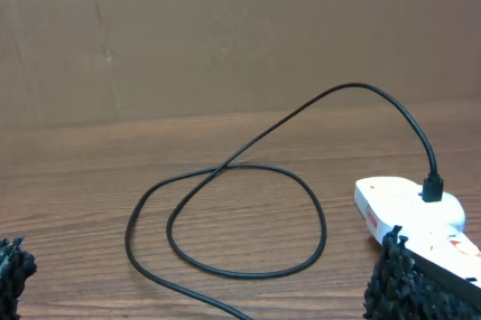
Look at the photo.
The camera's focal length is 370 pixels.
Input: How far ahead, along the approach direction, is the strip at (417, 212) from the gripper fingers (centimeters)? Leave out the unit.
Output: 16.4
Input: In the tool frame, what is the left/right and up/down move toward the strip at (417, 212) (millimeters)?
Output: 172 to the right, then 110 down
